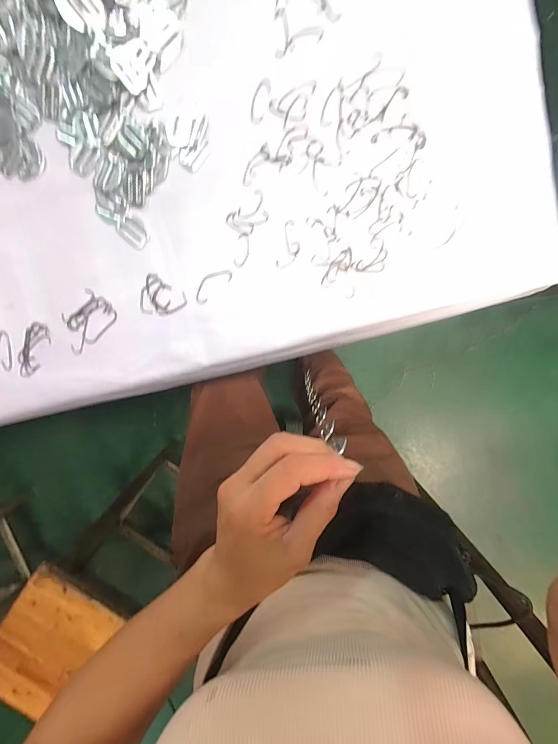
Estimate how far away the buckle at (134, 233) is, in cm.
34.0
